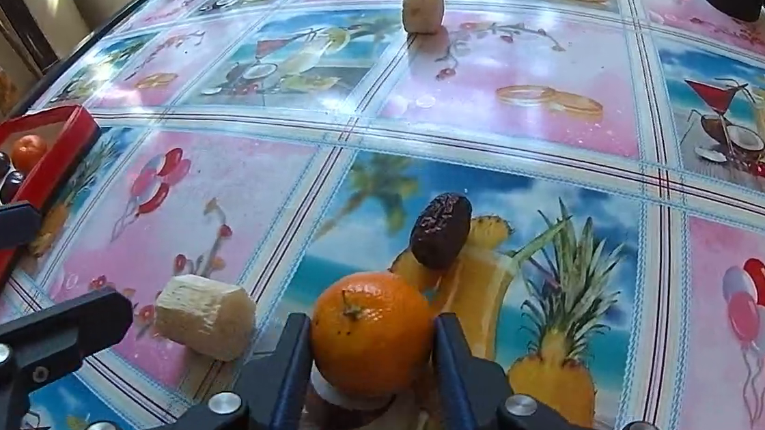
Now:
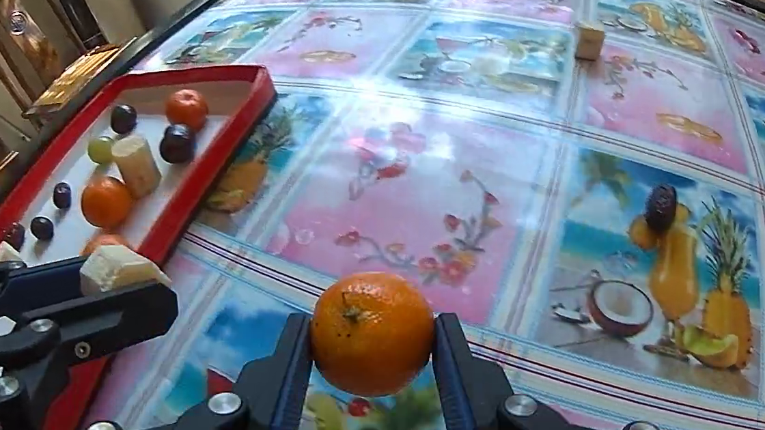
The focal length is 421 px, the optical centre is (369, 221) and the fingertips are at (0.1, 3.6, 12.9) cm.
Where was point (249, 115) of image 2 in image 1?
[62, 157]
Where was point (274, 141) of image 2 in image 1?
[83, 180]
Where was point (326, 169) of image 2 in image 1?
[105, 208]
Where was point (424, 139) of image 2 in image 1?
[189, 165]
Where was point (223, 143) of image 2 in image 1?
[31, 189]
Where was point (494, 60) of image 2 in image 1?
[307, 55]
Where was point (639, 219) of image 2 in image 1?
[408, 248]
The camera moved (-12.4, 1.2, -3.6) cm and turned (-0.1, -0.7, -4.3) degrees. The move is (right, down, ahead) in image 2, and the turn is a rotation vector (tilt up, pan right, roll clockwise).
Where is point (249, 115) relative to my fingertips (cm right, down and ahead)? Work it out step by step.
Same point in image 1: (62, 157)
Lens distortion: too large to triangulate
Depth ≈ 26.9 cm
Right of the camera ≈ -8.1 cm
Down from the camera ≈ -7.1 cm
From the fingertips = (right, down, depth) - fingertips = (-8.1, -7.1, 26.9) - (0.1, 3.6, 12.9) = (-8.2, -10.7, 14.0) cm
Between the fingers? no
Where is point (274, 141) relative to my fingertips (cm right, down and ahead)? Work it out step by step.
Same point in image 1: (83, 180)
Lens distortion: too large to triangulate
Depth ≈ 27.4 cm
Right of the camera ≈ -6.4 cm
Down from the camera ≈ -5.3 cm
From the fingertips = (right, down, depth) - fingertips = (-6.4, -5.3, 27.4) - (0.1, 3.6, 12.9) = (-6.5, -8.9, 14.5) cm
Between the fingers? no
